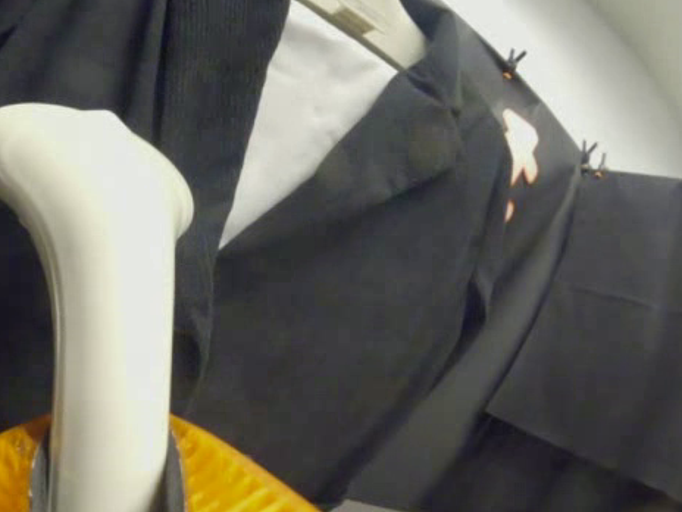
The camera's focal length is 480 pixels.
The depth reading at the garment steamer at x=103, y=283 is 109mm.
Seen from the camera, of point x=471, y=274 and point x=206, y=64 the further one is point x=471, y=274.
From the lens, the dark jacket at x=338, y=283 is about 292mm away.
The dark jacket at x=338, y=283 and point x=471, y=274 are 137mm apart.
